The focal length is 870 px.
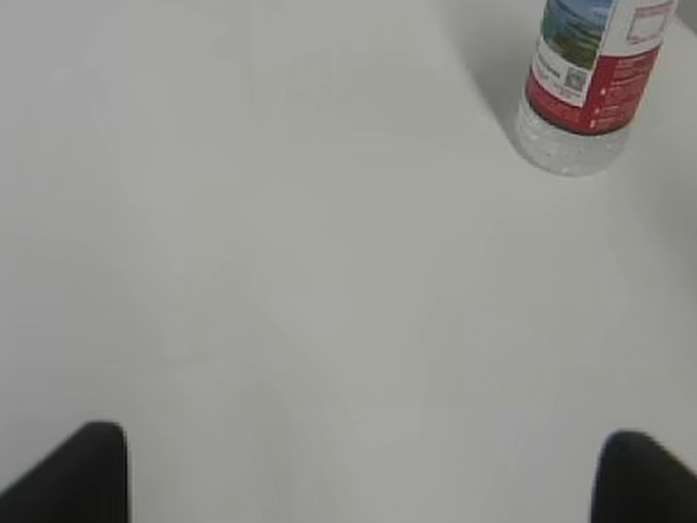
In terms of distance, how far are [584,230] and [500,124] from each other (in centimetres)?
9.0

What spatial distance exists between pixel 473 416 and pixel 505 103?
0.217 metres

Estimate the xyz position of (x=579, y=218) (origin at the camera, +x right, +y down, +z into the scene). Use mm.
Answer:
(122, -23, 459)

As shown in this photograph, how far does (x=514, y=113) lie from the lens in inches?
20.22

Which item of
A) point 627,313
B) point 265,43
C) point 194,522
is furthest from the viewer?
point 265,43

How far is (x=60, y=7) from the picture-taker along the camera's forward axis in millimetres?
570

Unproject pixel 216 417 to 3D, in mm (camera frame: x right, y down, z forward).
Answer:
(-57, 67, 377)

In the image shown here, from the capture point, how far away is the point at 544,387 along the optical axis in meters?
0.391

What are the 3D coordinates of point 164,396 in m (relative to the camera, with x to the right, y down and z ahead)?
(-0.081, 0.059, 0.383)

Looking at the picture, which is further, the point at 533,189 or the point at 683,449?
the point at 533,189

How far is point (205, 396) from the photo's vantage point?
384mm

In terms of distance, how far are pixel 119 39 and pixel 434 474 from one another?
1.136ft

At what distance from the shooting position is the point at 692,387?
0.393m

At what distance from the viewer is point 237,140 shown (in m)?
0.492

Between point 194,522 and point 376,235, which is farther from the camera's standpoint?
point 376,235

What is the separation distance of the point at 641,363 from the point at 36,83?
1.228 ft

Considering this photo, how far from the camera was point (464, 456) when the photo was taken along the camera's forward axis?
368mm

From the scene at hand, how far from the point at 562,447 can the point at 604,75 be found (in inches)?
7.06

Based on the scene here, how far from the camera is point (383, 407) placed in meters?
0.383

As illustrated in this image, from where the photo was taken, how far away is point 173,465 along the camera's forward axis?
1.190 feet

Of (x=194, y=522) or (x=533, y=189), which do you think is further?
(x=533, y=189)

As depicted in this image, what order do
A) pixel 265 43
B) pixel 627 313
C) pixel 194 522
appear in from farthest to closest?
pixel 265 43
pixel 627 313
pixel 194 522

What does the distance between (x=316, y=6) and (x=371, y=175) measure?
0.541 feet
